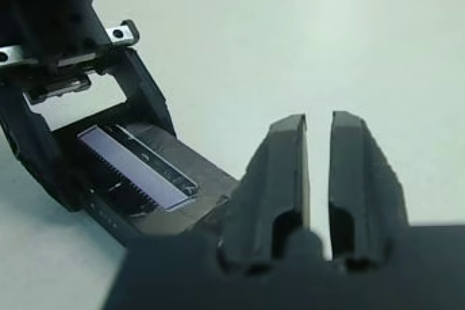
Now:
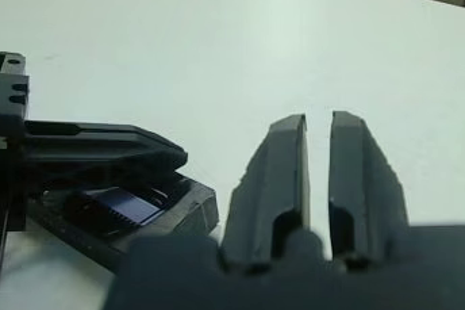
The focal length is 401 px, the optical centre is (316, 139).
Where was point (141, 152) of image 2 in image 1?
moved
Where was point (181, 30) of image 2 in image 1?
[229, 9]
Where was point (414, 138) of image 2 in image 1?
[456, 142]
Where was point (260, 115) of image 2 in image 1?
[298, 104]
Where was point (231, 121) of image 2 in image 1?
[269, 107]
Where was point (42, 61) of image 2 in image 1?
hidden
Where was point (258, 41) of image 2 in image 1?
[305, 25]
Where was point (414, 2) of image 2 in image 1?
out of view
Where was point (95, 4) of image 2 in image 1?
out of view
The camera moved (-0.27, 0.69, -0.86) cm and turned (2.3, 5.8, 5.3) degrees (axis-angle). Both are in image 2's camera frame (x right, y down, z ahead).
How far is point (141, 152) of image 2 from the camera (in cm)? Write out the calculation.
Same point in image 1: it moved, so can't triangulate
Estimated depth ≈ 20.0 cm
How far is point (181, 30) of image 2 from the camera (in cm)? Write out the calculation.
Same point in image 1: (229, 9)
Lens distortion: small
Without the rotation = (229, 9) rotated by (-2.3, -5.8, -5.3) degrees = (176, 34)
Parallax in x = 176 − 181 = -5 px, too small to triangulate
Estimated depth ≈ 44.5 cm
